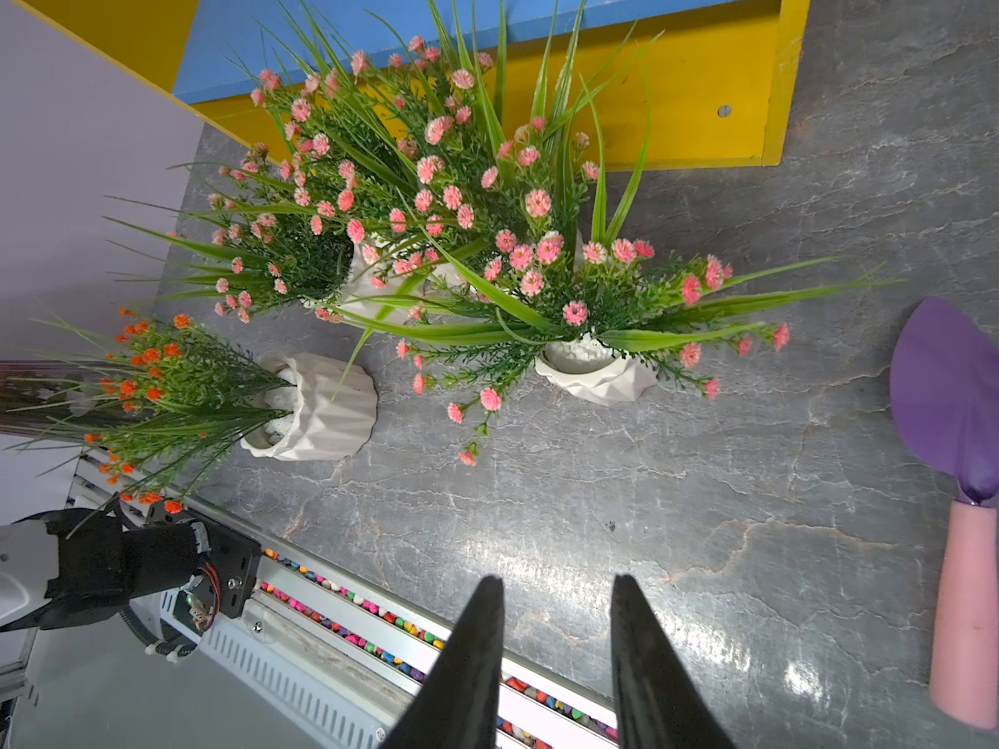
Would you say the purple spade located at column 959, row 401 is left or right of the gripper? right
